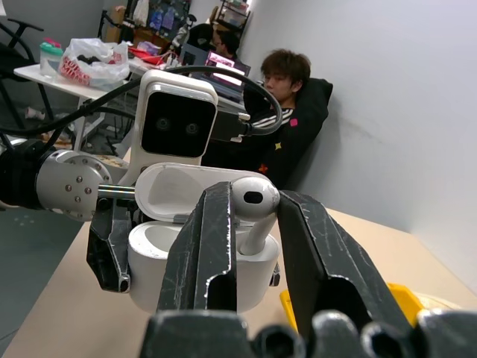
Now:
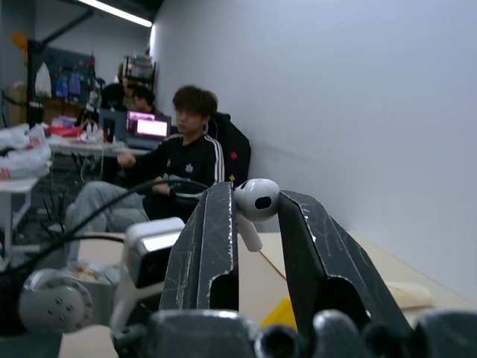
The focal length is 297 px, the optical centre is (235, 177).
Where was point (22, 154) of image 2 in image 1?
[104, 66]
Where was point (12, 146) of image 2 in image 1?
[97, 56]
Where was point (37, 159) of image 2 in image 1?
[116, 74]
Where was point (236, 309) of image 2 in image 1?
on the gripper
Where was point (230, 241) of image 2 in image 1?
on the gripper
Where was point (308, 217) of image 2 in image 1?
on the gripper
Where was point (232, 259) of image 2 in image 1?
on the gripper
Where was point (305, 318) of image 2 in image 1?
on the gripper
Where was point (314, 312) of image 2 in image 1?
on the gripper
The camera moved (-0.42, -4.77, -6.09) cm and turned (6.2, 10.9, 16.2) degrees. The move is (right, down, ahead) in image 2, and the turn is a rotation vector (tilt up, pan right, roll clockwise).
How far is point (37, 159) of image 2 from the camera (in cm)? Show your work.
Match in image 1: (116, 74)
Lens distortion: small
Corrected for the turn = (116, 74) rotated by (-6.2, -10.9, -16.2) degrees = (26, 147)
Shift in y = 147 - 159 = -12 px
Pixels from centre = 147 - 177 = -30 px
Depth = (focal length * move down - pixels from centre * move ahead) / shift = (297 * (-4.77) - (-30) * (-6.09)) / (-12) = (-1416.69 - 182.7) / (-12) = -1599.39 / (-12) = 133.3 cm
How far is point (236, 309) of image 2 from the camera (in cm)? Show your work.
Match in image 1: it moves with the camera, so can't triangulate
Depth: about 6.1 cm
